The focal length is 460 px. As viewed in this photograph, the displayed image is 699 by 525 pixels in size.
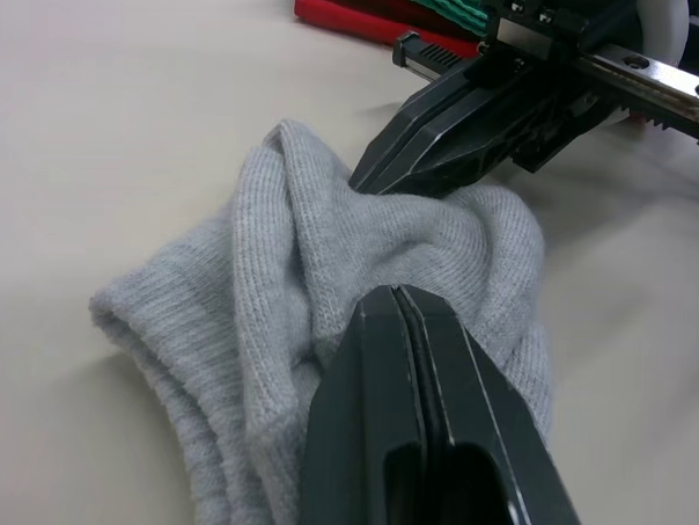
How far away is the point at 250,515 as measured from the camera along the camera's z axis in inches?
2.78

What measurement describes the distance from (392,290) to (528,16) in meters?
0.106

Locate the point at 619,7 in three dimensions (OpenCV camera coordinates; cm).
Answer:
(7.8, -7.4, 13.0)

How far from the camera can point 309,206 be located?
0.349ft

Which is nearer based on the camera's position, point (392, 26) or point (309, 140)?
point (309, 140)

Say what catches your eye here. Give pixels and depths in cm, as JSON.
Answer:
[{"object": "knit", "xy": [323, 277], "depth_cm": 9.8}]

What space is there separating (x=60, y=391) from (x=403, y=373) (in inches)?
2.79

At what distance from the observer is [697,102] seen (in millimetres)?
122

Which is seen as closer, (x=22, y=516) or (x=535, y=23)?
(x=22, y=516)

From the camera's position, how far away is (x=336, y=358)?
0.232 feet

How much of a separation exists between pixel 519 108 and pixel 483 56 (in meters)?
0.027

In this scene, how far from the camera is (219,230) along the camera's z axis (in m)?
0.103

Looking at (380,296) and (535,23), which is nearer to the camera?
(380,296)

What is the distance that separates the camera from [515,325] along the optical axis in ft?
0.331

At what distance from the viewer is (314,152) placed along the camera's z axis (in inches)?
4.68

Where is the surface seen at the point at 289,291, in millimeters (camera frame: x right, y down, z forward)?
(-13, 6, 96)

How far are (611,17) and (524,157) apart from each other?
48 mm

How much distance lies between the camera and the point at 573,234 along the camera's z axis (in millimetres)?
161
